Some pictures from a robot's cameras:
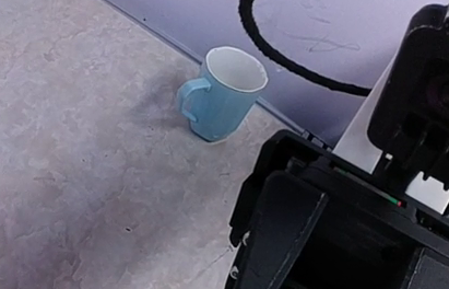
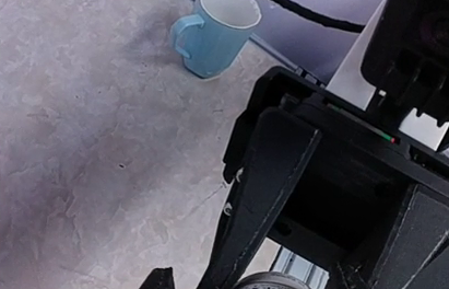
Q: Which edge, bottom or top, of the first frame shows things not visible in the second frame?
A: top
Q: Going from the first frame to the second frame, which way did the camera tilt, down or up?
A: down
